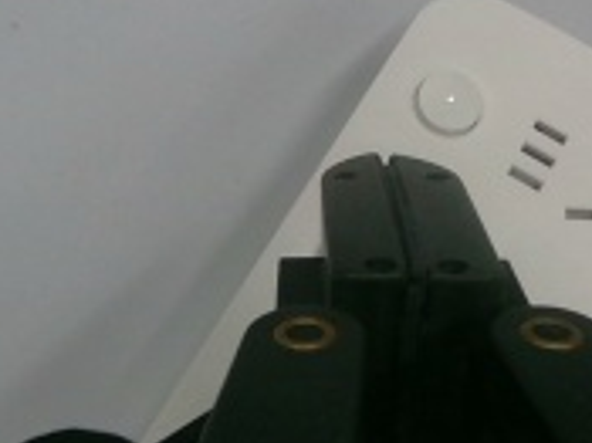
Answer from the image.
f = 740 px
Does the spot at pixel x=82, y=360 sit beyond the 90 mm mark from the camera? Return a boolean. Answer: true
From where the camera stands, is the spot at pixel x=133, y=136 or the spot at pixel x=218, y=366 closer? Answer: the spot at pixel x=218, y=366
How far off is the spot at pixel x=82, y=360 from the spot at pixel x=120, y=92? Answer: around 69 mm
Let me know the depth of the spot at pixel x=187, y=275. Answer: around 178 mm
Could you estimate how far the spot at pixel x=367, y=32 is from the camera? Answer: around 203 mm
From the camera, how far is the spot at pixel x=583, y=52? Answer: around 168 mm
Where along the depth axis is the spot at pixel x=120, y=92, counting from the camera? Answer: around 193 mm
